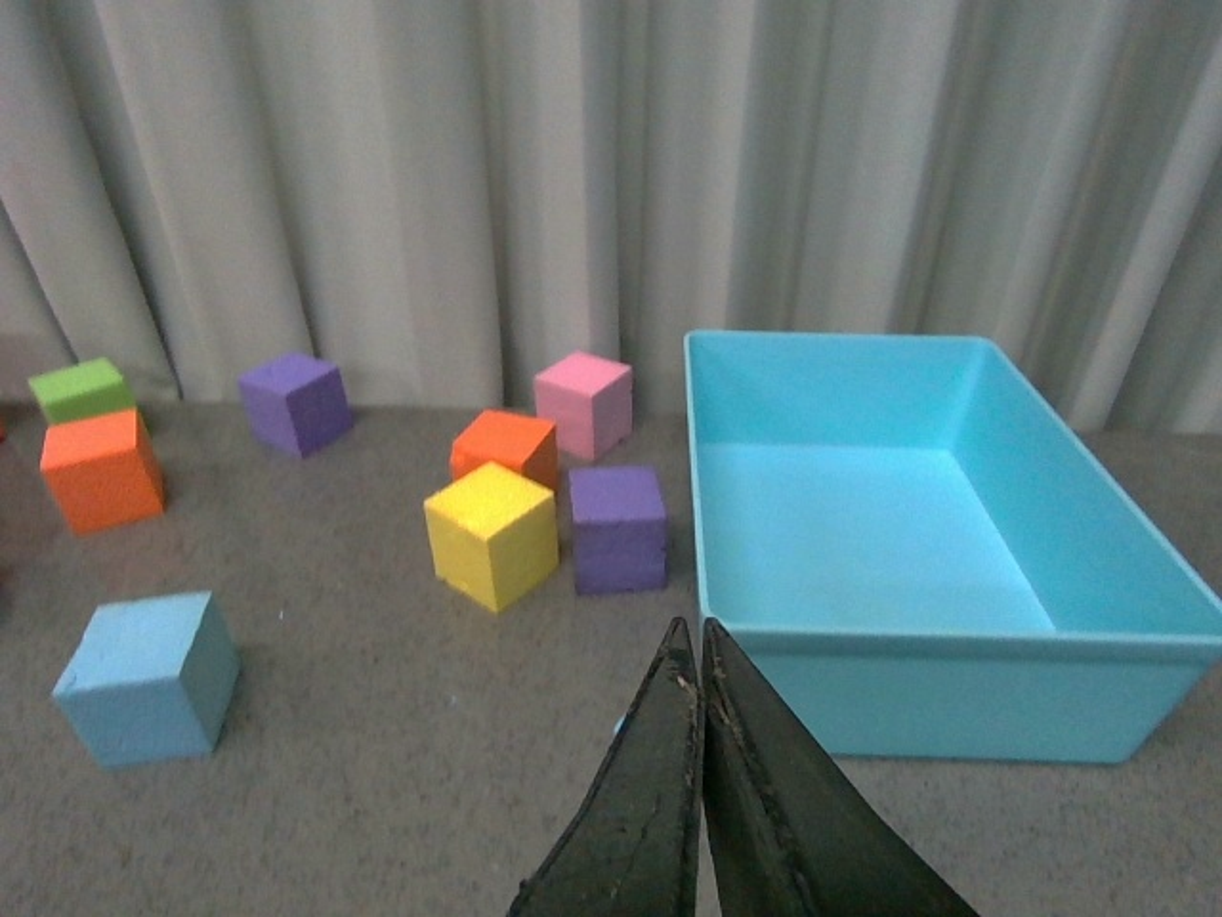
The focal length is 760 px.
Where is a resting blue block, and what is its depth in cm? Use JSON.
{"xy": [142, 692], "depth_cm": 35.9}
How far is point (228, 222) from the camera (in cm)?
61.2
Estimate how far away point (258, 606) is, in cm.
48.6
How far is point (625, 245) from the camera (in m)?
0.657
